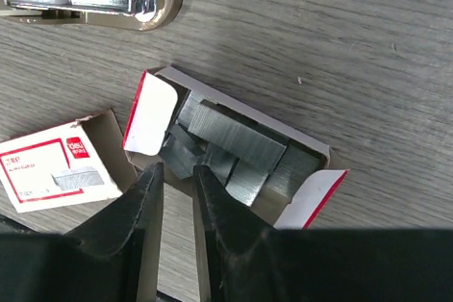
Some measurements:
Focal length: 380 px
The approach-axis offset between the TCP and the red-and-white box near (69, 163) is 10 mm.
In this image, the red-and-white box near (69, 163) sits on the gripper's left.
